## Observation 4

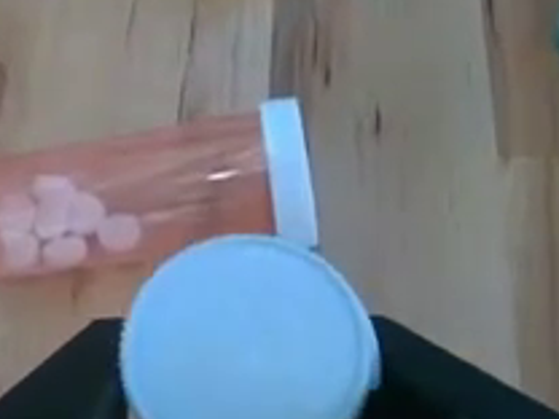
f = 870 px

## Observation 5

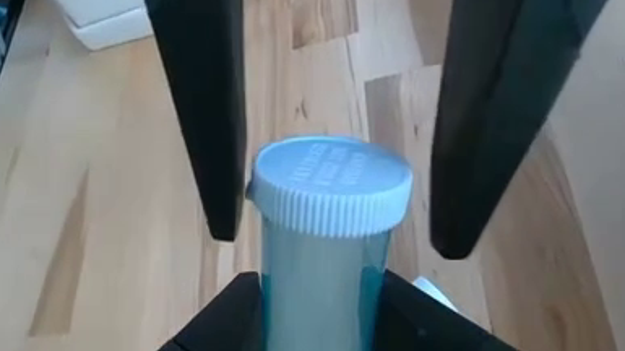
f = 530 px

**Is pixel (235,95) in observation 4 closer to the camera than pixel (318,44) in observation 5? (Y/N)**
Y.

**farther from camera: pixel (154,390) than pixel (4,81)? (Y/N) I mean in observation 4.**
N.

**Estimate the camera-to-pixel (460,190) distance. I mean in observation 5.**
82 mm.

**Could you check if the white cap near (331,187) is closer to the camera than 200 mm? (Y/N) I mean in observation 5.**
Y.

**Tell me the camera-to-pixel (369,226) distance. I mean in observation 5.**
83 mm.

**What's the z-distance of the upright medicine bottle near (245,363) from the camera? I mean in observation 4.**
84 mm.

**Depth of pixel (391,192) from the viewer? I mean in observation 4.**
166 mm.

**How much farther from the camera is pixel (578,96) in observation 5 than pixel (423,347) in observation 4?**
168 mm.

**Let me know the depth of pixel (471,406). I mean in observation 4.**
82 mm.

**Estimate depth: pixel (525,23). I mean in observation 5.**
72 mm.

